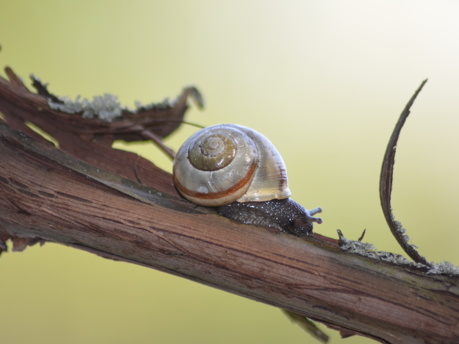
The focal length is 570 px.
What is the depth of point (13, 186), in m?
0.08
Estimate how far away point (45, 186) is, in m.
0.08
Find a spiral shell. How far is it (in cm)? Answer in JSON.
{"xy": [229, 167], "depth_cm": 9.1}
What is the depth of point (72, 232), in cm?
8.1
